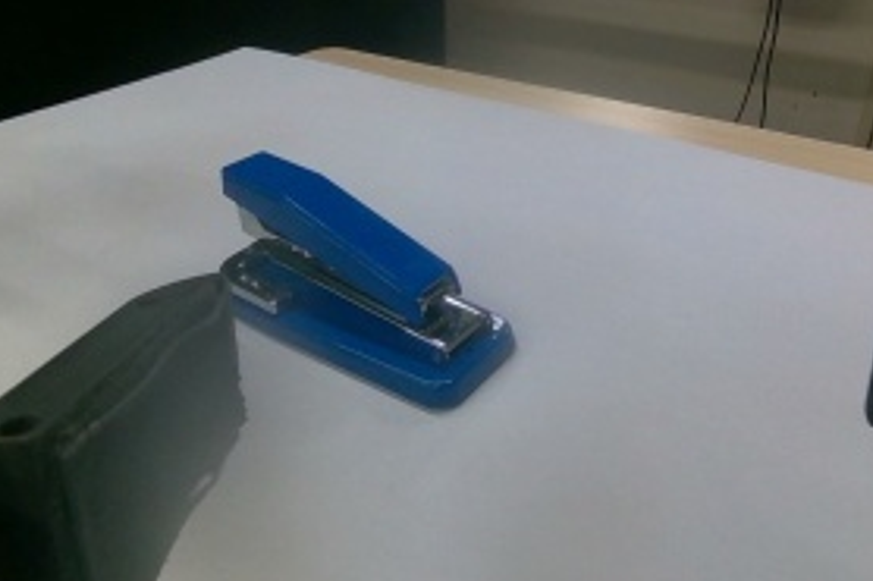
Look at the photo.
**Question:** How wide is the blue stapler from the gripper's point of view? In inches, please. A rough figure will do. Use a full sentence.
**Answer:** Side to side, the width of the blue stapler is about 2 in.

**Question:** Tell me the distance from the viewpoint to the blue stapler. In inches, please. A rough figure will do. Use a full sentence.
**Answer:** Relative to the camera, the blue stapler sits at a depth of 11 in.

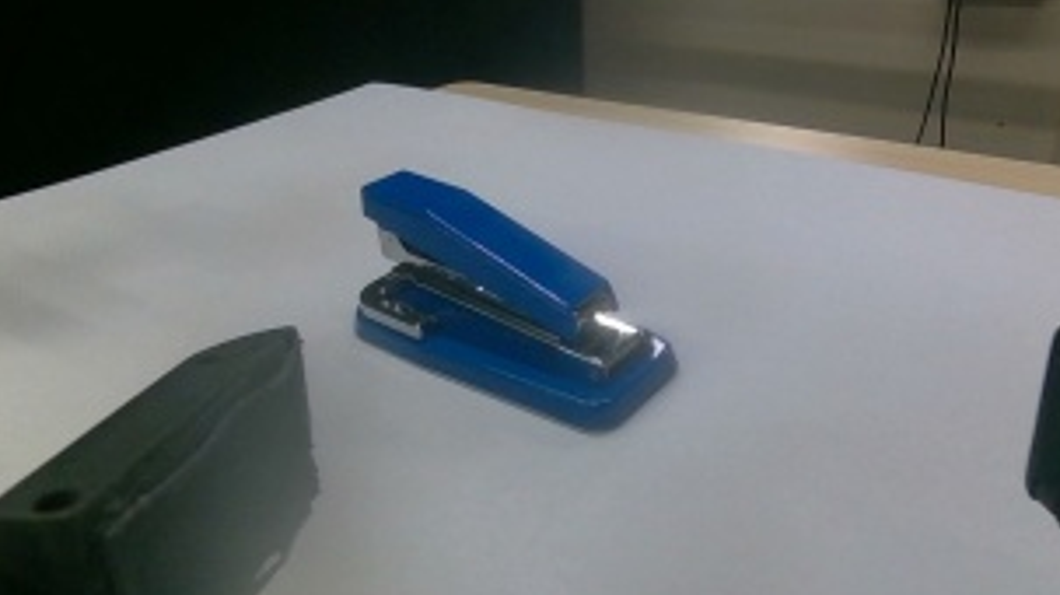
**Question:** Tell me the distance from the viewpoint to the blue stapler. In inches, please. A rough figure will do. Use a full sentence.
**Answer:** Relative to the camera, the blue stapler sits at a depth of 11 in.

